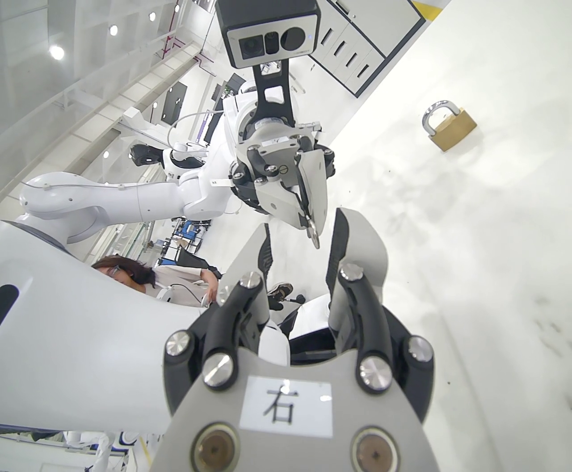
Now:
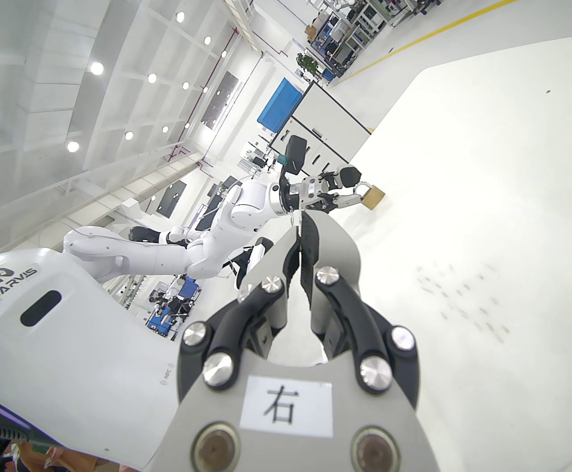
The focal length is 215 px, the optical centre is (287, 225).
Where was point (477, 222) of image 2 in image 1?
out of view
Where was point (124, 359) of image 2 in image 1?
[113, 342]
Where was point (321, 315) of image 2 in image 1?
on the gripper
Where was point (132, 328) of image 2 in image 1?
[119, 303]
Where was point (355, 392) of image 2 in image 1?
on the gripper
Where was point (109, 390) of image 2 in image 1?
[103, 378]
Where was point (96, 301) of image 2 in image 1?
[68, 279]
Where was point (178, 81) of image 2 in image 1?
out of view
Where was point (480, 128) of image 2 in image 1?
out of view
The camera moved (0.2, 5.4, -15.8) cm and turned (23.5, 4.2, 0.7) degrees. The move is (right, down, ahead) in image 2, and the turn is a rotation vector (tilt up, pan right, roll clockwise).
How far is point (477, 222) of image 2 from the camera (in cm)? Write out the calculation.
In image 1: out of view, so can't triangulate
Depth ≈ 24.0 cm
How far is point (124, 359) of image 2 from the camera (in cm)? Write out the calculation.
In image 1: (113, 342)
Lens distortion: too large to triangulate
Depth ≈ 34.8 cm
